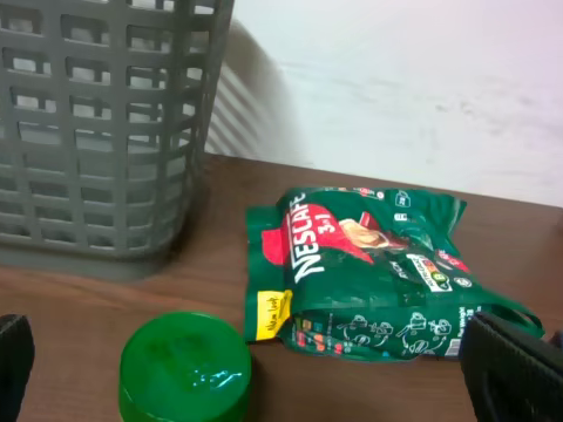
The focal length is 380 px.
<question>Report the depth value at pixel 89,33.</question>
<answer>roughly 21.0 cm</answer>
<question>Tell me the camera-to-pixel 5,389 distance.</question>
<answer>roughly 8.1 cm</answer>
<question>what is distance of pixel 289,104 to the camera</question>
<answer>roughly 58.5 cm</answer>
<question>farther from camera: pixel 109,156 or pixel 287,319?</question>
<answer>pixel 287,319</answer>
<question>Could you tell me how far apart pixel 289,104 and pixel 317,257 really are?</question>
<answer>roughly 33.2 cm</answer>
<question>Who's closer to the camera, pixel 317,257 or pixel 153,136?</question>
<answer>pixel 153,136</answer>
